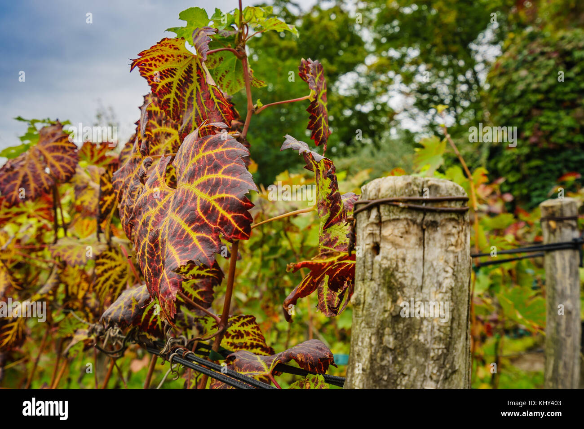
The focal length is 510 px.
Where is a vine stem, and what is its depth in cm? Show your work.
Pixel: (225, 305)
Opposite edges: (204, 388), (239, 241)
Span in the image = √((239 - 204)² + (388 - 241)²) = 151 px
Real span ≈ 14.4 cm
Depth = focal length × real span / span in the image = 510 × 14.4 / 151 = 48.6 cm
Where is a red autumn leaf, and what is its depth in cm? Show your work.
Pixel: (192, 212)
Opposite edges: (152, 295), (229, 135)
Span in the image = √((229 - 152)² + (295 - 135)²) = 178 px
Real span ≈ 14.0 cm
Depth = focal length × real span / span in the image = 510 × 14.0 / 178 = 40.1 cm
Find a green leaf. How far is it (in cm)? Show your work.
Pixel: (192, 23)
Opposite edges: (176, 36), (218, 9)
Span in the image = √((218 - 176)² + (36 - 9)²) = 50 px
Real span ≈ 4.8 cm
Depth = focal length × real span / span in the image = 510 × 4.8 / 50 = 49.0 cm
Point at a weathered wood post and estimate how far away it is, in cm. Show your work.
Pixel: (408, 286)
Opposite edges: (408, 387), (414, 177)
Span in the image = √((414 - 408)² + (387 - 177)²) = 210 px
Real span ≈ 15.9 cm
Depth = focal length × real span / span in the image = 510 × 15.9 / 210 = 38.6 cm
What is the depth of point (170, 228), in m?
0.401
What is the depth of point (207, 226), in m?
0.389
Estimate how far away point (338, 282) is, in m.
0.481
